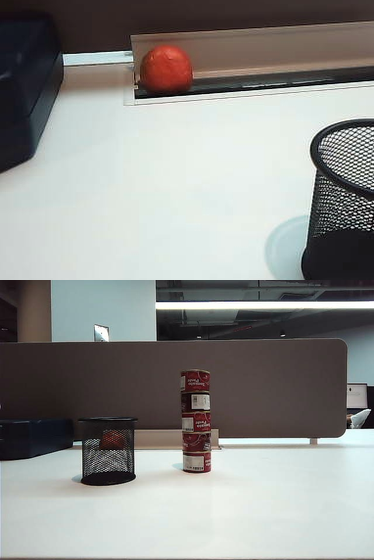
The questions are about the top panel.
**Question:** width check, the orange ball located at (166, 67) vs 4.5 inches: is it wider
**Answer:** no

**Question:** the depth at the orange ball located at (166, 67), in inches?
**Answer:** It's roughly 22.4 inches from the lens.

